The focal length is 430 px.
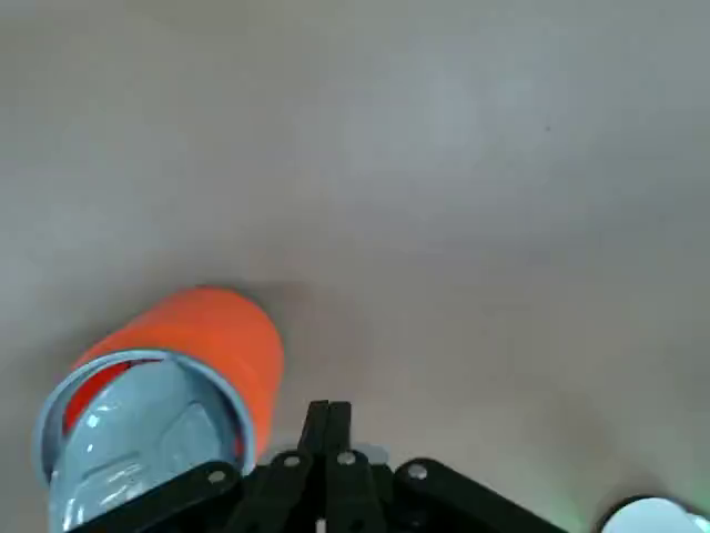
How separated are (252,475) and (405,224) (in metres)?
0.451

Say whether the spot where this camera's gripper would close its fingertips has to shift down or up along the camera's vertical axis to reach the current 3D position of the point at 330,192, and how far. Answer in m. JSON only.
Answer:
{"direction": "up", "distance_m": 0.146}

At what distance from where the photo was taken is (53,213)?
0.495 meters

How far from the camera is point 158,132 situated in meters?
0.491

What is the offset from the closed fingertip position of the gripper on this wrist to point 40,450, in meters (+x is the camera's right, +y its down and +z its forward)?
(-0.237, 0.087, 0.176)

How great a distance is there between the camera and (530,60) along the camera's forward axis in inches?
20.32

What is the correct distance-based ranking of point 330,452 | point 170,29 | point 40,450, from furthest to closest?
point 170,29 → point 40,450 → point 330,452

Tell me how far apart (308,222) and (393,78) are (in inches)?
7.78

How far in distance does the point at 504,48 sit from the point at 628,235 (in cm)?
29.0

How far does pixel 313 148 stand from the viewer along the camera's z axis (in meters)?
0.510

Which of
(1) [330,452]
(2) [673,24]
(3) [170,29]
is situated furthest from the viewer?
(2) [673,24]

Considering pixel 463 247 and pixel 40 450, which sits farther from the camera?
pixel 463 247

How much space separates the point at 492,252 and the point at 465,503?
489 millimetres

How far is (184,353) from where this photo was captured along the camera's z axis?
0.334 meters

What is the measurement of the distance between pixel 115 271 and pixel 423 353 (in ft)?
1.291

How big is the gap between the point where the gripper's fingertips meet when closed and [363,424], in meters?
0.442

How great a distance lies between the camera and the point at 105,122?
48.5cm

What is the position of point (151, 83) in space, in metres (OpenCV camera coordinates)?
(-0.232, -0.209, 0.483)

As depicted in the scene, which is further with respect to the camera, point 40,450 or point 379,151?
point 379,151

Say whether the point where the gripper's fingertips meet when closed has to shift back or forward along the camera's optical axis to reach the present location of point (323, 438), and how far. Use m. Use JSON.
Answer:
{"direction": "back", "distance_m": 0.034}

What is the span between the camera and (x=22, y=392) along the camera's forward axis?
52.2 cm

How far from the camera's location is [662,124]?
543mm

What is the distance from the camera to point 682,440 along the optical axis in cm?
61.8

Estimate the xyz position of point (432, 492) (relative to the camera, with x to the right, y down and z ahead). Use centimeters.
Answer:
(1.7, 4.9, 9.4)

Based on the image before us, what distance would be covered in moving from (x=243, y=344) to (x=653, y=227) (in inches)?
21.24

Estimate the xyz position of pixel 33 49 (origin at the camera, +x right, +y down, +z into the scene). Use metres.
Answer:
(-0.353, -0.240, 0.468)

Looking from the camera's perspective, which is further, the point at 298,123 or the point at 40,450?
the point at 298,123
